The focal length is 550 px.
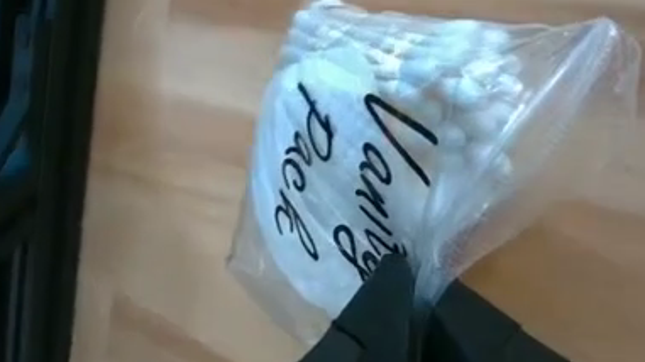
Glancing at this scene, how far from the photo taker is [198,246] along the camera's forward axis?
8.06 inches

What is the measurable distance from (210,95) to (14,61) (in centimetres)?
10.1

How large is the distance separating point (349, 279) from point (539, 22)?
0.243ft

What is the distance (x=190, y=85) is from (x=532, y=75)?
0.133 m

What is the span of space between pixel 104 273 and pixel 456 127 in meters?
0.193

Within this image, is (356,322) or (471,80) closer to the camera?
(356,322)

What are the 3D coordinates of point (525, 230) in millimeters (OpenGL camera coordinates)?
(49, -12, -129)

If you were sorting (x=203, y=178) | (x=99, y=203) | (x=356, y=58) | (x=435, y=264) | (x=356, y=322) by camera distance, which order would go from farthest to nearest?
(x=99, y=203) → (x=203, y=178) → (x=356, y=58) → (x=435, y=264) → (x=356, y=322)

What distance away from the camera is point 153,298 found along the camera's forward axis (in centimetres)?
22.4

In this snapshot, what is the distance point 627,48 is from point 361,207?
6.7cm

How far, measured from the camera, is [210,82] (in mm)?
197

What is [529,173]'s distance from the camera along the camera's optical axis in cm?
10.7

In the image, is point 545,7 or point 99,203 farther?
point 99,203

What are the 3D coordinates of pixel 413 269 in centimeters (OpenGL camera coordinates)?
(1.7, -1.6, -9.9)

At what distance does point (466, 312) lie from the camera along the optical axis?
7.9 centimetres

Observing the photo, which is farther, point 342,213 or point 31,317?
point 31,317

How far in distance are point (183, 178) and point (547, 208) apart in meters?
0.134

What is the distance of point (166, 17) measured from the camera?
210mm

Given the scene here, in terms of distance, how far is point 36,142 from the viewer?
23.9 centimetres

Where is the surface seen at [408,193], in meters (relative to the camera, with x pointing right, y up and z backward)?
(0.018, -0.003, -0.110)

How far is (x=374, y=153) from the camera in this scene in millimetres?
115

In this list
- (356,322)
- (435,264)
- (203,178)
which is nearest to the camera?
(356,322)

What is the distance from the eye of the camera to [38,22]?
231 mm
